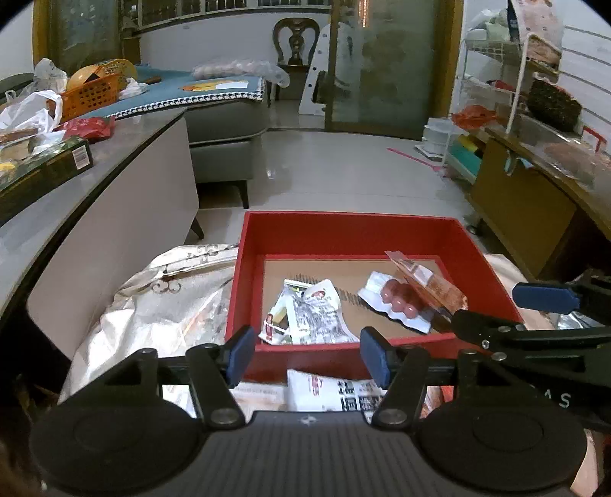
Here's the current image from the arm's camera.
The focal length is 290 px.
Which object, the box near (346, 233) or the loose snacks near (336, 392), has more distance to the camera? The box
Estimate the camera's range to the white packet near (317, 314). Around 26.7 centimetres
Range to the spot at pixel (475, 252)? Around 31.0 centimetres
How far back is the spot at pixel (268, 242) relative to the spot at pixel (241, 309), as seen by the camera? Around 10.7 centimetres
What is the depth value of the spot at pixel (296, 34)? Around 209.9 centimetres
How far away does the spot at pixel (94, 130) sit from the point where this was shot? Around 40.6 centimetres
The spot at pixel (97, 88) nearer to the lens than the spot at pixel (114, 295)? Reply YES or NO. NO
